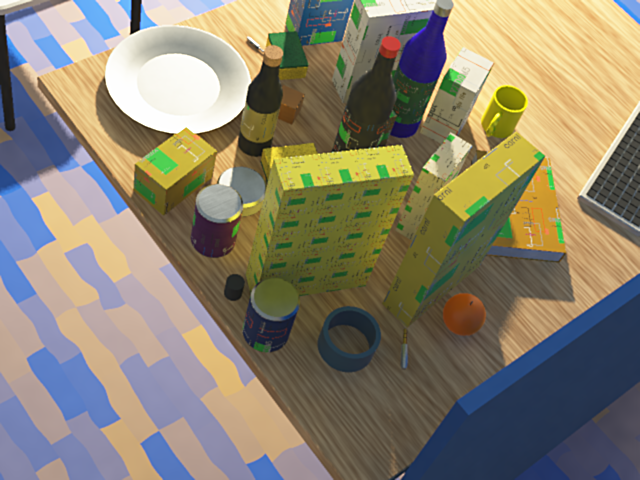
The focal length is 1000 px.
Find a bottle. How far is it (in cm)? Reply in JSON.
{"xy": [369, 103], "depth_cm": 161.4}
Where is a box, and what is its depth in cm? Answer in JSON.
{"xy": [456, 95], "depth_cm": 175.5}
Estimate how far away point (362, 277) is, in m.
1.623
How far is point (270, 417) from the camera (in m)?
2.408
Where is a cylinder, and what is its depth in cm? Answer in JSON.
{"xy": [234, 287], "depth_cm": 156.3}
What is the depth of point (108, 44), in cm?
297.1
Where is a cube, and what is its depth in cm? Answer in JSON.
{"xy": [290, 104], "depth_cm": 178.4}
